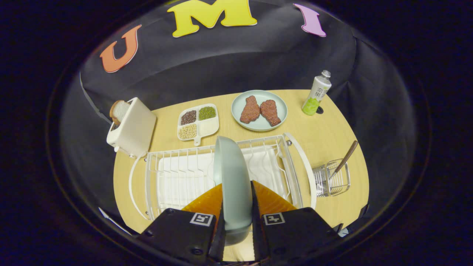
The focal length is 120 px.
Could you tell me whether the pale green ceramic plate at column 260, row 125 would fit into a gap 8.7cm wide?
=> No.
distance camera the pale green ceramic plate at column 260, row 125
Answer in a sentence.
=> From where the picture was taken, the pale green ceramic plate at column 260, row 125 is about 40.7cm away.
